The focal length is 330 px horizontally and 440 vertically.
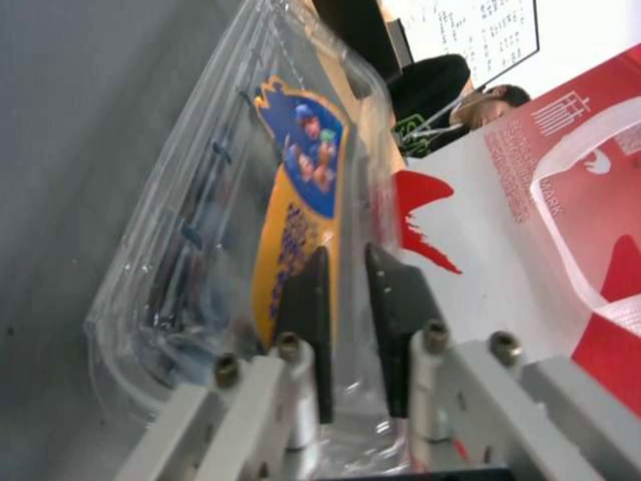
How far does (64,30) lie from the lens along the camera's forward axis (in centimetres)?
11.1

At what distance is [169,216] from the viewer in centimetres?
12.5

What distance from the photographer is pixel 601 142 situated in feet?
0.825

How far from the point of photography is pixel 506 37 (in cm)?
232.8

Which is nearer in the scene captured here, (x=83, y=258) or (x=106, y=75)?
(x=83, y=258)

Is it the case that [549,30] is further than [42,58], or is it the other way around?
[549,30]

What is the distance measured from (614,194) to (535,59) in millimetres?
2789

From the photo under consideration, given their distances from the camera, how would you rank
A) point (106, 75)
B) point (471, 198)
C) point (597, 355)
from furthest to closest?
point (471, 198)
point (597, 355)
point (106, 75)

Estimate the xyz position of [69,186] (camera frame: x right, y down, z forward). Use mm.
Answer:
(-74, -13, 99)

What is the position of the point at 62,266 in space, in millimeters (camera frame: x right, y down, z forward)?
(-71, 4, 92)

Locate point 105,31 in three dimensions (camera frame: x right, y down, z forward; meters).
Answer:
(-0.081, -0.063, 0.126)

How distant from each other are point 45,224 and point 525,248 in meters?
0.303

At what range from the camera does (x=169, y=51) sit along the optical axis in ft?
0.509

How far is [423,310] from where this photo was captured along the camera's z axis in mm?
100

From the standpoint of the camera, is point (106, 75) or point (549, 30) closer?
point (106, 75)

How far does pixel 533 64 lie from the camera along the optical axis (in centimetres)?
242.4

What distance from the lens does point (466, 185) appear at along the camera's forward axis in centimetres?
32.0

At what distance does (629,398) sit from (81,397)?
0.287 metres

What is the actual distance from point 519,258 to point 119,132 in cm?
28.2

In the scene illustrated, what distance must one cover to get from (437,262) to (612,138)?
15.1 cm

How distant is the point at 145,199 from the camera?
0.121 metres

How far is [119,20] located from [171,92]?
27 mm

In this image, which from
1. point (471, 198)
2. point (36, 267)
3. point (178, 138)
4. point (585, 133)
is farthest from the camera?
point (471, 198)
